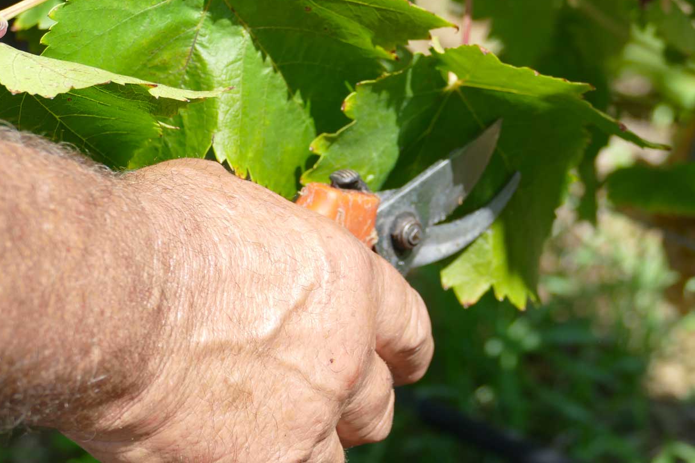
> Tell me how far into the scene the pruning shears sits, measured from the camera. [centimetres] Say it as you would aloud.
Fifty-four centimetres
> Am I right that the spot at pixel (48, 194) is closer to the camera than the spot at pixel (373, 232), or not? Answer yes or no.
Yes
> the camera and the metal blade at (443, 181) more than 30 centimetres apart? Answer yes or no.
Yes
> What is the depth value of the grape leaf at (241, 29) in centimetres? Say it as you would aloud.
Fifty-two centimetres
> For this image, determine the depth of the spot at pixel (307, 74). [centimetres] Say it as you would aloud.
Fifty-three centimetres
